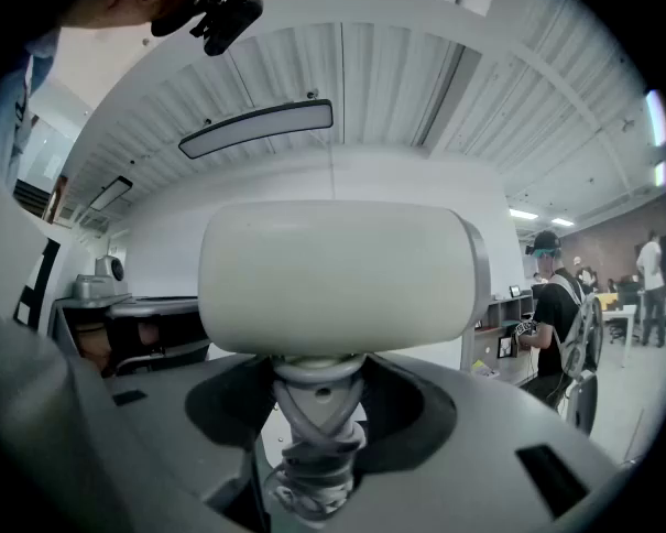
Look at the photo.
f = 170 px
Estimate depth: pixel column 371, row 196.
Close to 131.5 cm.
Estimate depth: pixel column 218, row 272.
Close to 5.6 cm.
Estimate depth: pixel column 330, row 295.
Close to 6.0 cm.
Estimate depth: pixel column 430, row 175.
Close to 134.3 cm.
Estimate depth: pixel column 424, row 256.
Close to 6.2 cm.
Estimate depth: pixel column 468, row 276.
Close to 6.4 cm.
